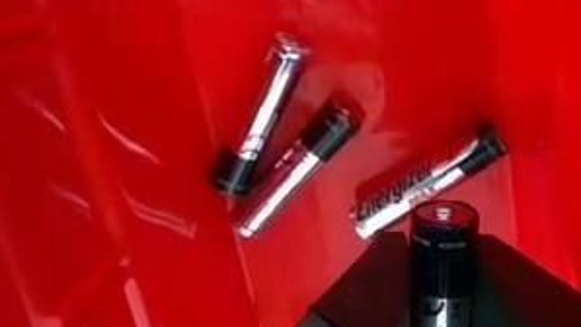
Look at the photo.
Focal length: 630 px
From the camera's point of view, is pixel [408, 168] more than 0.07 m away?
yes
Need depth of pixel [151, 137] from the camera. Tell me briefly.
That's 0.143 m.
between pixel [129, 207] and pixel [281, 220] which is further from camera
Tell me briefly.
Pixel [281, 220], I'd say.
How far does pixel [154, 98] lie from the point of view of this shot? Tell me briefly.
Estimated at 0.145 m.
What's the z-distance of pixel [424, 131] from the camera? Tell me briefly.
It's about 0.157 m away.
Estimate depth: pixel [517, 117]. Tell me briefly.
Estimated at 0.148 m.
